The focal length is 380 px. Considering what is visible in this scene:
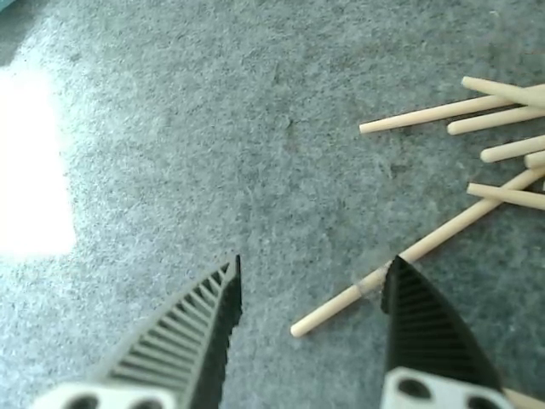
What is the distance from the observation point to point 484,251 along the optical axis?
0.507 ft

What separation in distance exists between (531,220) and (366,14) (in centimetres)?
13.4

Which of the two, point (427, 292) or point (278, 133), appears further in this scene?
point (278, 133)

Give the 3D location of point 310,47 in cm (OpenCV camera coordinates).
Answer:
(2.2, -8.8, 21.5)

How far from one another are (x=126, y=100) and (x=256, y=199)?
122 mm

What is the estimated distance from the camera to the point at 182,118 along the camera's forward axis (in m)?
0.23

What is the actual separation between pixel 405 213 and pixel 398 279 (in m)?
0.07

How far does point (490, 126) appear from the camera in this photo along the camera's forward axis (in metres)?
0.17

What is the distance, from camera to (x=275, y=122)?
207mm

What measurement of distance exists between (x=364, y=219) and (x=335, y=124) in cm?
5.2

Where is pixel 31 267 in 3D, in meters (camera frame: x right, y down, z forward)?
(-0.144, 0.038, 0.232)

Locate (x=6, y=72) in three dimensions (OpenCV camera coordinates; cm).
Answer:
(-21.3, -10.7, 30.8)

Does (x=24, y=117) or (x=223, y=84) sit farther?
(x=24, y=117)

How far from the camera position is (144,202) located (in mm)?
220

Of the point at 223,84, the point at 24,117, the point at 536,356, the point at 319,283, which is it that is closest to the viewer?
the point at 536,356

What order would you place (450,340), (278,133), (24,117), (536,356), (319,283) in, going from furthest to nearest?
1. (24,117)
2. (278,133)
3. (319,283)
4. (536,356)
5. (450,340)

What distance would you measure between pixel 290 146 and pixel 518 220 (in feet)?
0.35

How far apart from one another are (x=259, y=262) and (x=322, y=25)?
0.14m

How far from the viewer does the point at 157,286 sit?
19.9cm

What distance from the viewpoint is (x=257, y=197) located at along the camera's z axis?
196 millimetres

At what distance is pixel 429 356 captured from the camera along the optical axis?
82mm

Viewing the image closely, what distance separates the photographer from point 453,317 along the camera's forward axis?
0.09 metres
